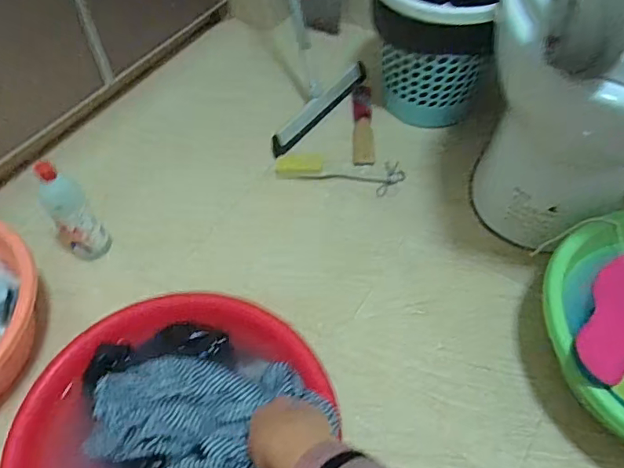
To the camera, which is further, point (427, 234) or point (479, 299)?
point (427, 234)

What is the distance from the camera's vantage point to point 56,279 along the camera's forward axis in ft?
2.711

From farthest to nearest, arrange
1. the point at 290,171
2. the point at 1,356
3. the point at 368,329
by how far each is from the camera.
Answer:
the point at 290,171 > the point at 368,329 > the point at 1,356

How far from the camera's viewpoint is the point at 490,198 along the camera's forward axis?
2.797 ft

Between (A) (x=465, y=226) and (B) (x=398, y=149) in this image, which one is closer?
(A) (x=465, y=226)

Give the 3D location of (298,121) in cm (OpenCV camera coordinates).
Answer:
(-2.6, -22.3, 100.4)

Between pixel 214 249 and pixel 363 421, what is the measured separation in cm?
37.0

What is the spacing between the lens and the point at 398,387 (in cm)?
70.6

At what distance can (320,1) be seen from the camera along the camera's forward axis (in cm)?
117.8

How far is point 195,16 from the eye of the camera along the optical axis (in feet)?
3.616

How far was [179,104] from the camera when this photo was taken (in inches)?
40.69

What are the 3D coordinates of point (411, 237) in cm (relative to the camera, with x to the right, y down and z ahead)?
(17.0, 0.6, 86.6)

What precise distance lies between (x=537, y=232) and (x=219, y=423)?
55.0 centimetres

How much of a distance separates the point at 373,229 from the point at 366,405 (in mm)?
302

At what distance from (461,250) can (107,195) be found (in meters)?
0.628

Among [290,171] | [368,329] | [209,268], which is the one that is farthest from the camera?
[290,171]

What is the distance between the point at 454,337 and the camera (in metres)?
0.748

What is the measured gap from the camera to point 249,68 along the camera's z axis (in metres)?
1.114

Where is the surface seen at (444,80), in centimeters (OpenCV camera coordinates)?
(23.7, -27.4, 90.5)

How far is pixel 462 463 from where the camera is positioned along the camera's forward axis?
2.191ft

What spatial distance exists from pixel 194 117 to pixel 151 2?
0.240m

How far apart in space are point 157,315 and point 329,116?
553 millimetres

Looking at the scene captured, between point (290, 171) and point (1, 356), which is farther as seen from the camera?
point (290, 171)
